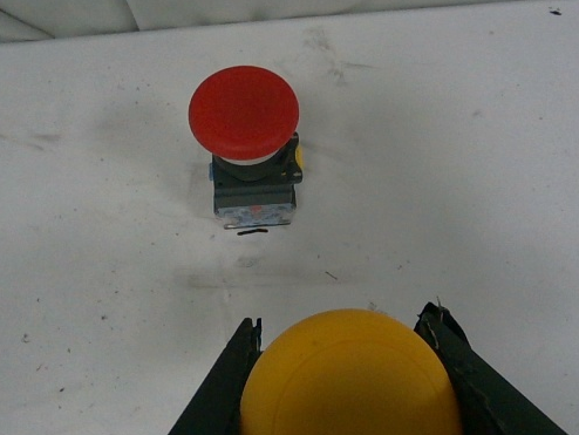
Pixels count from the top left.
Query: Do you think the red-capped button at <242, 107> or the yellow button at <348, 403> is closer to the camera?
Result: yellow button
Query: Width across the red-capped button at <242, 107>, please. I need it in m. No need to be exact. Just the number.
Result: 0.04
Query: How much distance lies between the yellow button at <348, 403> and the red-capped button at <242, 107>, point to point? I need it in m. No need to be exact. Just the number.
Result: 0.11
